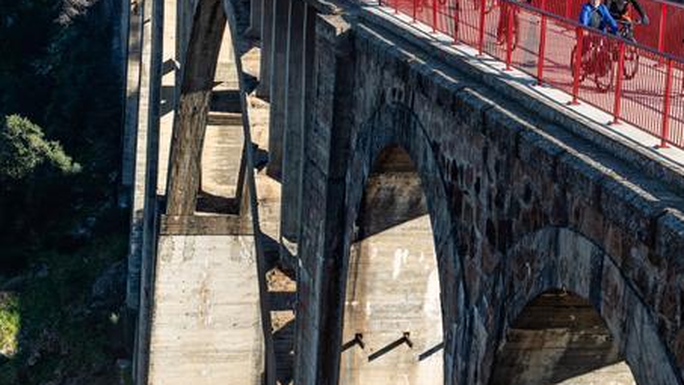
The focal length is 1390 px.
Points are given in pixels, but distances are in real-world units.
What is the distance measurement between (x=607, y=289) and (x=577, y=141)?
6.71 feet

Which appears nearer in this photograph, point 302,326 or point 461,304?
point 461,304

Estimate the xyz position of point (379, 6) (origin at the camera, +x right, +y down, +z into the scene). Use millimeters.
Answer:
(546, -2679, 20103)

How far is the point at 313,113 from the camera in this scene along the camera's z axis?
20.0 meters

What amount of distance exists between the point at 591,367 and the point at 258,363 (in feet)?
72.3

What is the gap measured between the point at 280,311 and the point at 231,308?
416 inches

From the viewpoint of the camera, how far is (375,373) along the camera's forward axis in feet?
63.0

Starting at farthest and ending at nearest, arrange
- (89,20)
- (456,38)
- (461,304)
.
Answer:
1. (89,20)
2. (456,38)
3. (461,304)

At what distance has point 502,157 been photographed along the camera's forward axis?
12251mm

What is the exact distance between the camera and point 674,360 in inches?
337

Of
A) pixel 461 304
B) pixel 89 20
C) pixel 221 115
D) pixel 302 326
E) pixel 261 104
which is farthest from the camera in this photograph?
pixel 89 20

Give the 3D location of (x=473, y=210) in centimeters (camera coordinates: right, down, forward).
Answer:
(124, 17, 1311)

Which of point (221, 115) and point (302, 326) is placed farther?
point (221, 115)

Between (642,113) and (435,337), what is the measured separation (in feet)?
28.1

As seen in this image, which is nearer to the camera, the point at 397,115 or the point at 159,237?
the point at 397,115

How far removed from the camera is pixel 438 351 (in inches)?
770

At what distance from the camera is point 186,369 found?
34894 mm

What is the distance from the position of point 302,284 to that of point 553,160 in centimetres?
1017

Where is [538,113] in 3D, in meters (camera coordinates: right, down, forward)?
(1.79, -0.72, 12.58)

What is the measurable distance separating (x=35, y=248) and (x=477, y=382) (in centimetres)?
3888

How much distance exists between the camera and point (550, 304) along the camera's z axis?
1201cm

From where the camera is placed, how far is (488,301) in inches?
502

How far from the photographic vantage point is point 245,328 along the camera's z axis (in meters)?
35.0
